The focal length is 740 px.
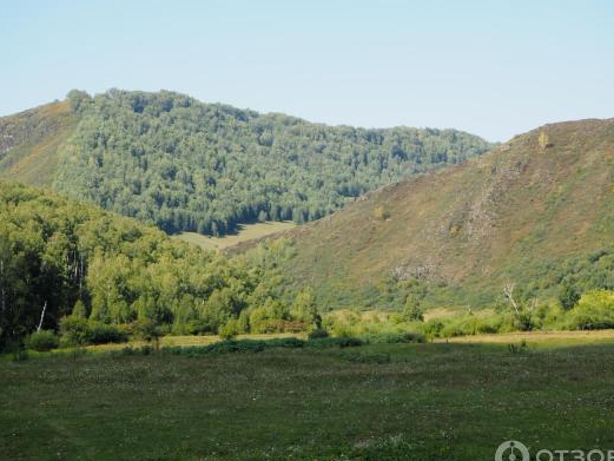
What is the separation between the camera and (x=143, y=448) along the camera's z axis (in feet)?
97.1

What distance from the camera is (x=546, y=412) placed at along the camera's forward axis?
109 ft

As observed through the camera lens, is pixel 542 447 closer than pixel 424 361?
Yes

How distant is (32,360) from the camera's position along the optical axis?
69.2 meters

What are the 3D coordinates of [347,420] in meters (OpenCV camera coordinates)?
(1.84, 8.69, 33.83)

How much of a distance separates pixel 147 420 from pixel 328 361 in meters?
28.9

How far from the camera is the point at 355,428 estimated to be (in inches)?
1243

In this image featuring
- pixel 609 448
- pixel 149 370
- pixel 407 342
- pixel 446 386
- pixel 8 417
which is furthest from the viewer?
pixel 407 342

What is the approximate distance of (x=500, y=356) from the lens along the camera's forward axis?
59948mm

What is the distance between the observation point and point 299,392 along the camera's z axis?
44691mm

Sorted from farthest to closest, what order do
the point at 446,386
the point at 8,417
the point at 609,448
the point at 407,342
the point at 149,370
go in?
1. the point at 407,342
2. the point at 149,370
3. the point at 446,386
4. the point at 8,417
5. the point at 609,448

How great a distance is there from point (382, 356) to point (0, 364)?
3370 cm

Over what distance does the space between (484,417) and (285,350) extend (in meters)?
40.1

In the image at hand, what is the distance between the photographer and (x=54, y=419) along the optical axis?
36881 millimetres

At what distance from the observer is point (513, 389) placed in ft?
138

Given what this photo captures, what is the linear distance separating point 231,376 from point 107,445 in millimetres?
22640

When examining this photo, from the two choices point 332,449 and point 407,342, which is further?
point 407,342

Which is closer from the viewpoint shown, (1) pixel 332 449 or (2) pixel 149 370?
(1) pixel 332 449

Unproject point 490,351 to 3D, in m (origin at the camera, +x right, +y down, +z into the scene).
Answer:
(16.43, 10.86, 65.79)

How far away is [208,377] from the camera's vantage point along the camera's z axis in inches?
2075

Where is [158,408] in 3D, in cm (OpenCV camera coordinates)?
(-790, 948, 3948)

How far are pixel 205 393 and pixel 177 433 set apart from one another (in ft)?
41.1

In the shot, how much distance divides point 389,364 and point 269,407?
2214cm
